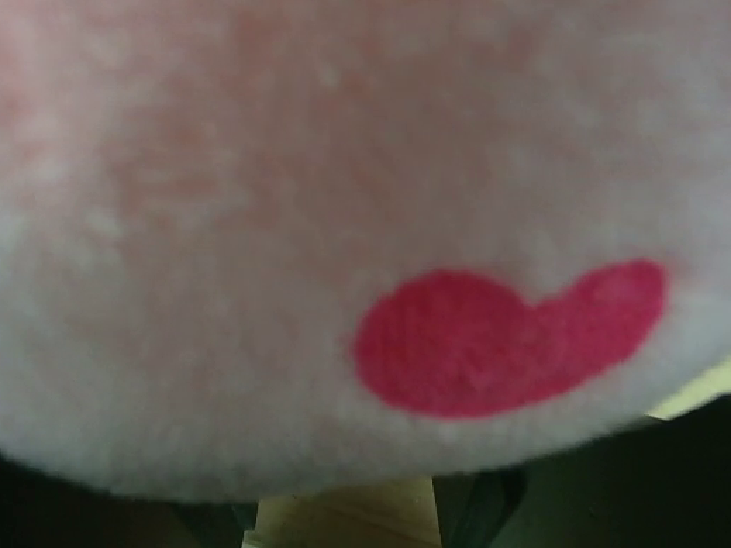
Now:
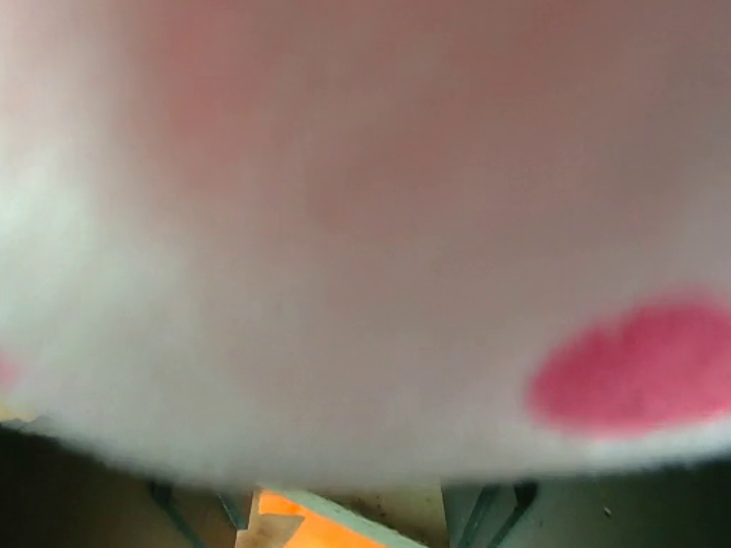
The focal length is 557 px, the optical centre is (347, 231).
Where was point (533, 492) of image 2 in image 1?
on the gripper
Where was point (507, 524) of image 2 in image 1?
on the gripper
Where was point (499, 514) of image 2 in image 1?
on the gripper
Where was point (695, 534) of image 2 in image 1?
on the gripper
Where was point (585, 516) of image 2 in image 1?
on the gripper
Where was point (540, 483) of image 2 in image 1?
on the gripper
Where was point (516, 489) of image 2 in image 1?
on the gripper
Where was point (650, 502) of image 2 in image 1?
on the gripper
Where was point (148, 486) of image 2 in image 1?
on the gripper
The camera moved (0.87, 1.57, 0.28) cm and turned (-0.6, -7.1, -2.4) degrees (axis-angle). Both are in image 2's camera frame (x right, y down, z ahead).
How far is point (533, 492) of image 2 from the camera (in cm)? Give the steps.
In image 1: it moves with the camera, so can't triangulate
Depth ≈ 6.3 cm
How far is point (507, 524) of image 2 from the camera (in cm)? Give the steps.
In image 1: it moves with the camera, so can't triangulate
Depth ≈ 7.2 cm
